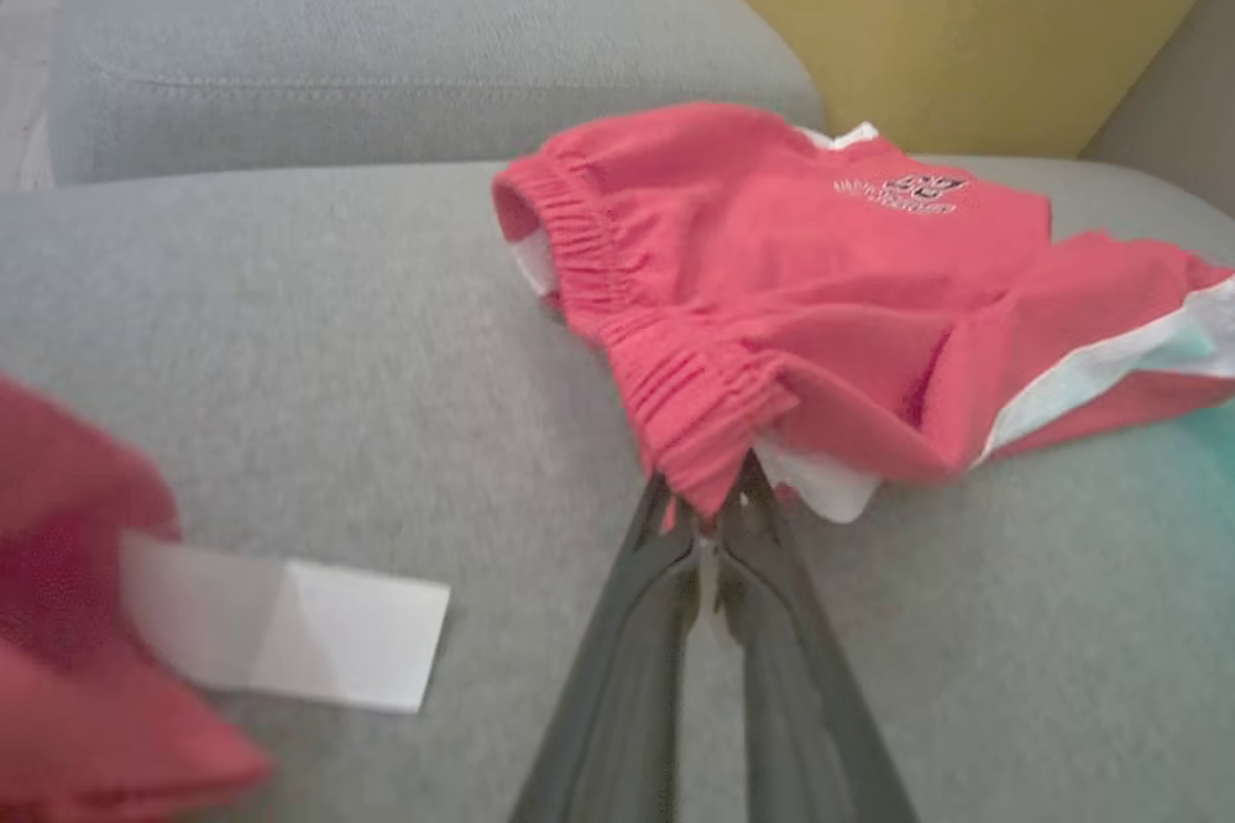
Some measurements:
**Is the white label farther from the camera than the yellow cushion, or is it the other way around?**
The yellow cushion is the farther one.

**What's the white label's width?**
I'd estimate 2.5 cm.

